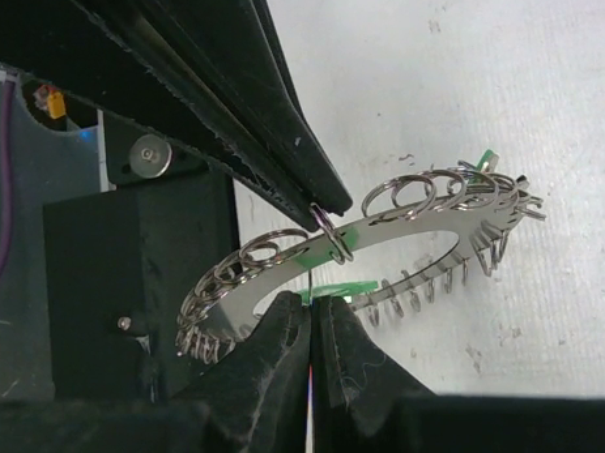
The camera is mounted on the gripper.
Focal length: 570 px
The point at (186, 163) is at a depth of 14.3 inches.
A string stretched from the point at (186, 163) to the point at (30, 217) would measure 4.8 inches.
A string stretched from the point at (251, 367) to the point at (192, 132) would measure 2.2 inches.
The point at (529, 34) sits 12.8 inches from the camera.
